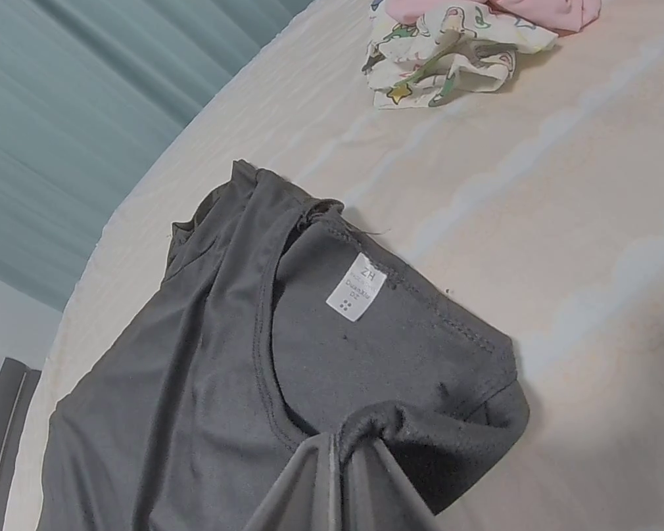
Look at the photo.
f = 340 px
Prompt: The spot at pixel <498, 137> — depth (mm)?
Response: 169 mm

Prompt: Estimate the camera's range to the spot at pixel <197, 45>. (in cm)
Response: 120.4 cm

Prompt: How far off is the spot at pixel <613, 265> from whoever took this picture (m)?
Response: 0.105 m

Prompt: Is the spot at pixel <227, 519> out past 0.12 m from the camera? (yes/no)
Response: yes

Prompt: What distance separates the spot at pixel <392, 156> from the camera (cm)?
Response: 22.2 cm

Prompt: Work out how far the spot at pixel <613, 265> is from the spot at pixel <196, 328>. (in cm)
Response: 26.4 cm

